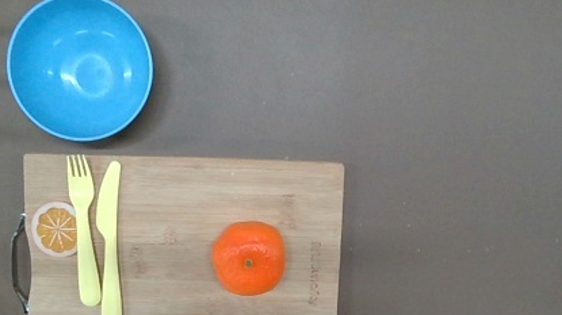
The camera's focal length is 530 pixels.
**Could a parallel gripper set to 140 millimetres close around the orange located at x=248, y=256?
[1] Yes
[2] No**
[1] Yes

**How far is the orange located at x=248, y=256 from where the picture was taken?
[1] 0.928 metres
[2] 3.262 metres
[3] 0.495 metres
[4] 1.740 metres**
[3] 0.495 metres

